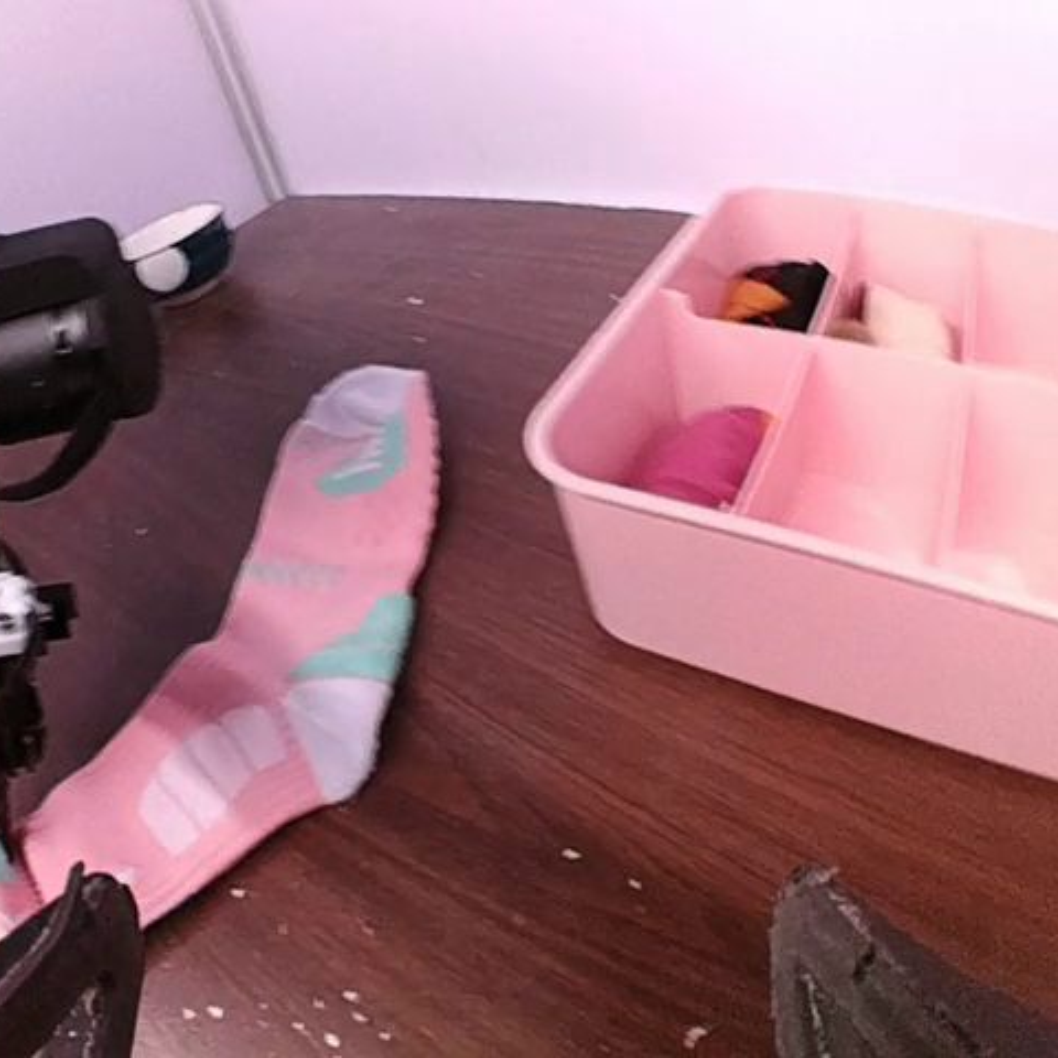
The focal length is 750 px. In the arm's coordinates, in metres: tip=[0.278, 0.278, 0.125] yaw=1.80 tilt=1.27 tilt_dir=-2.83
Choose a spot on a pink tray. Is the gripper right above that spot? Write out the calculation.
Pink tray: at (918, 571)
Spot straight below the gripper: (560, 1041)
Error right in the image ≈ 0.104 m
Error up in the image ≈ 0.071 m
Image right, in the arm's axes = (cos(yaw), sin(yaw)) = (cos(1.80), sin(1.80)) = (-0.227, 0.974)
Image up, in the arm's axes = (-sin(yaw), cos(yaw)) = (-0.974, -0.227)
Move = error right × image right + error up × image up = 0.104 × (-0.227, 0.974) + 0.071 × (-0.974, -0.227) = (-0.093, 0.085) m
New position = tip + move = (0.278, 0.278) + (-0.093, 0.085) = (0.185, 0.363) m
Distance to move = √((-0.093)² + 0.085²) = 0.126 m
Lined up (within 0.02 m)? 0.126 ≥ 0.02, so no
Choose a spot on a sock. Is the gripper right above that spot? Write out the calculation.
Sock: at (256, 732)
Spot straight below the gripper: (560, 1041)
Error right in the image ≈ -0.095 m
Error up in the image ≈ 0.106 m
Image right, in the arm's axes = (cos(yaw), sin(yaw)) = (cos(1.80), sin(1.80)) = (-0.227, 0.974)
Image up, in the arm's axes = (-sin(yaw), cos(yaw)) = (-0.974, -0.227)
Move = error right × image right + error up × image up = -0.095 × (-0.227, 0.974) + 0.106 × (-0.974, -0.227) = (-0.082, -0.117) m
New position = tip + move = (0.278, 0.278) + (-0.082, -0.117) = (0.196, 0.161) m
Distance to move = √((-0.082)² + (-0.117)²) = 0.143 m
Lined up (within 0.02 m)? 0.143 ≥ 0.02, so no
